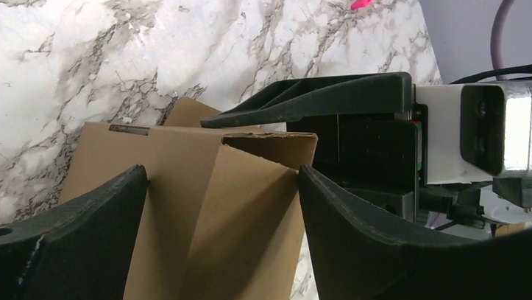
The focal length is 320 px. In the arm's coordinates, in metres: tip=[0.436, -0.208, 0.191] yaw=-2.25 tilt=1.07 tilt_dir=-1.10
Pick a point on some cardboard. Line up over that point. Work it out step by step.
Cardboard: pixel (215, 255)
Where the gripper would land: (221, 172)
Offset right in the picture: about -0.016 m
Offset up in the picture: about -0.031 m
Picture right, in the arm's axes = (cos(yaw), sin(yaw)) = (cos(-2.25), sin(-2.25)) = (-0.628, -0.778)
Picture up, in the arm's axes = (-sin(yaw), cos(yaw)) = (0.778, -0.628)
Move = offset right * picture right + offset up * picture up = -0.016 * (-0.628, -0.778) + (-0.031) * (0.778, -0.628) = (-0.014, 0.032) m
New position = tip + move = (0.436, -0.208) + (-0.014, 0.032) = (0.422, -0.176) m
Distance to move = sqrt((-0.014)^2 + 0.032^2) = 0.035 m
Lined up already (within 0.02 m)? 0.035 >= 0.02, so no
